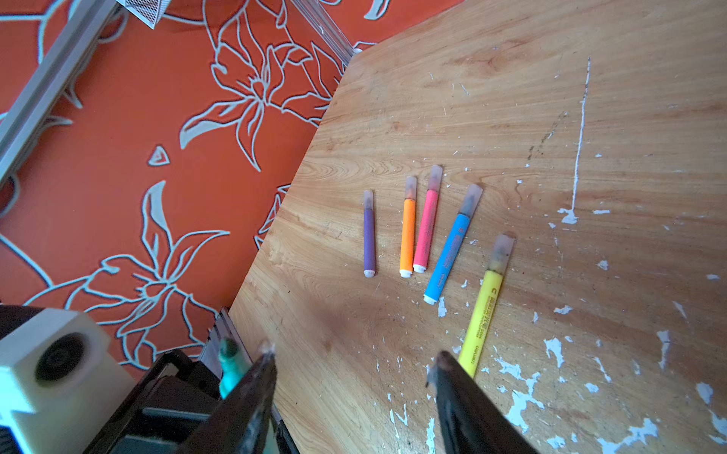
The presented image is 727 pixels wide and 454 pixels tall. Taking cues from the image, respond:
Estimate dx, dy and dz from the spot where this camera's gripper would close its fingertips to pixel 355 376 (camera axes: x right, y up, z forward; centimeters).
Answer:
(0.2, -12.7, 21.4)

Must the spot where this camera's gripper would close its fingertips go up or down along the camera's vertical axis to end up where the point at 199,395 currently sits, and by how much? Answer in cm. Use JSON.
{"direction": "down", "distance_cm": 5.2}

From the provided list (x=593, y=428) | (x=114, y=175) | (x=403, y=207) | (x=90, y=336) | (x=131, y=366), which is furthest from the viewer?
(x=131, y=366)

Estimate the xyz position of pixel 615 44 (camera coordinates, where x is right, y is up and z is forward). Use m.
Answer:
(0.264, 0.166, 0.258)

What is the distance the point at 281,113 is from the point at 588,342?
685mm

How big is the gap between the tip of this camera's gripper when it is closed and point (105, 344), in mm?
140

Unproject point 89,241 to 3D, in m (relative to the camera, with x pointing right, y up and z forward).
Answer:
(-0.494, -0.039, 0.474)

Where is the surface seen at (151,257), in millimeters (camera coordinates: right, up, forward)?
(-427, -74, 534)

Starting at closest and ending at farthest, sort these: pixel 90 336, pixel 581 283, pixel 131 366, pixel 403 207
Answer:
pixel 90 336 → pixel 581 283 → pixel 403 207 → pixel 131 366

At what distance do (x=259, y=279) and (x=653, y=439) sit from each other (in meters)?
0.572

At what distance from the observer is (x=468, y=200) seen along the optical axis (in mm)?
288

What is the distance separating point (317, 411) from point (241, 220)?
45.3cm

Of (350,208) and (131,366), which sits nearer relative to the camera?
(350,208)

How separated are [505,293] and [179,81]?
66.0 cm

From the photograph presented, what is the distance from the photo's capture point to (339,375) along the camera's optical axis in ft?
1.067

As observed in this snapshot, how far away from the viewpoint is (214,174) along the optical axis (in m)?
0.584

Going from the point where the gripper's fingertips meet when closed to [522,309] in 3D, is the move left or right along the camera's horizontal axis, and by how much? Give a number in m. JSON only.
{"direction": "right", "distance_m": 0.149}

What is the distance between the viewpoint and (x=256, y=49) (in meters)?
0.598

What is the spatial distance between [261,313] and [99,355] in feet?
1.290

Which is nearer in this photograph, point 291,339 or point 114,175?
point 291,339

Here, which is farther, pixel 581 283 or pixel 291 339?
pixel 291 339

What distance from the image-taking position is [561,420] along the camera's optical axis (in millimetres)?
183

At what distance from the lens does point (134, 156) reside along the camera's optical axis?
49.4 cm

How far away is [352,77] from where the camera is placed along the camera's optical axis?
0.655 meters

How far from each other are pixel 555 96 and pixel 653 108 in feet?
0.262

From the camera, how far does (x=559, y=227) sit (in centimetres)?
23.0

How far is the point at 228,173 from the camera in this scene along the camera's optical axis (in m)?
0.602
